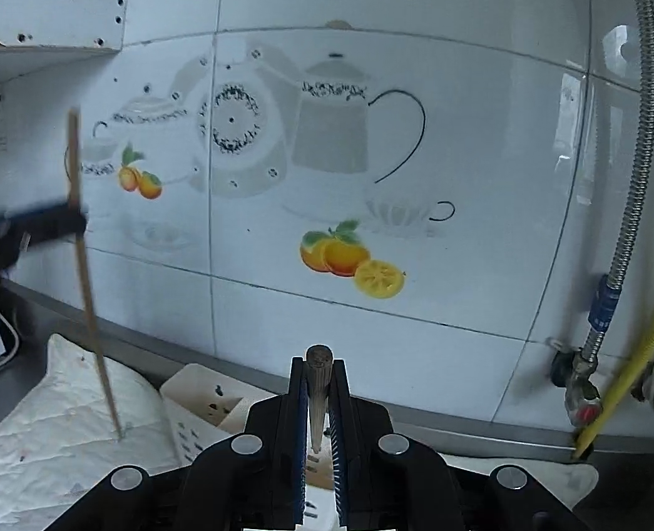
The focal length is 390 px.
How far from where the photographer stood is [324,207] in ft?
1.11

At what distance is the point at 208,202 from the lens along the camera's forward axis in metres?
0.37

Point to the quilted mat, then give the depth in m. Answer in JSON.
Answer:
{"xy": [20, 467], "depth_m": 0.322}

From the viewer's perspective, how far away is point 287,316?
0.39 metres

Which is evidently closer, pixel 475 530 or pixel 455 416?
pixel 475 530

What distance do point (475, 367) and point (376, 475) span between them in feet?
1.05

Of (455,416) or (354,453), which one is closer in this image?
(354,453)

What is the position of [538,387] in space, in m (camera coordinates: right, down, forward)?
(0.221, 0.125, 0.344)

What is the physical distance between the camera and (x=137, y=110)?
0.35 metres

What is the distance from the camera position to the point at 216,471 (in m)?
0.07

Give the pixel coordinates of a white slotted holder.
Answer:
[200,411]

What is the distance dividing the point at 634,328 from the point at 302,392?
36.6cm

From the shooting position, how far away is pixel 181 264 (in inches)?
15.97

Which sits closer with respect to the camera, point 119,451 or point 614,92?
point 614,92

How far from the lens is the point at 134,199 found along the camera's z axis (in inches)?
15.42

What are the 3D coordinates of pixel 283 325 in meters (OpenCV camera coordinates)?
(-0.046, 0.063, 0.397)

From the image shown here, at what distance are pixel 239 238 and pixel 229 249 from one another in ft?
0.06

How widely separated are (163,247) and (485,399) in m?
0.39

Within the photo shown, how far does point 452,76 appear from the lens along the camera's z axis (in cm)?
27.0
